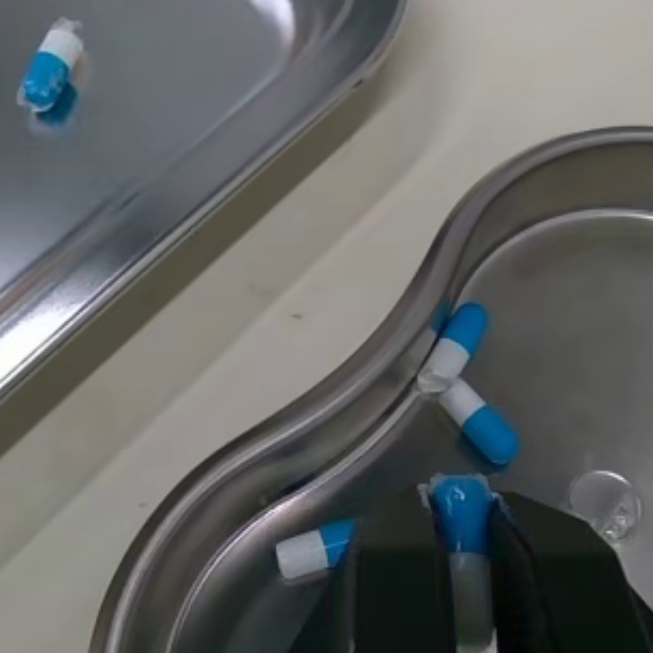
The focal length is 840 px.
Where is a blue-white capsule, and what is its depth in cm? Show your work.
Location: (465, 330)
Edges: (430, 393), (479, 305)
Size in the image = sqrt((479 - 430)^2 + (393 - 305)^2) = 101 px
True size ≈ 2.1 cm
Depth = focal length * true size / size in the image = 840 * 2.1 / 101 = 17.5 cm
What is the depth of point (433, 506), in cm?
9.8
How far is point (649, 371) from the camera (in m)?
0.184
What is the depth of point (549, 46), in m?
0.213
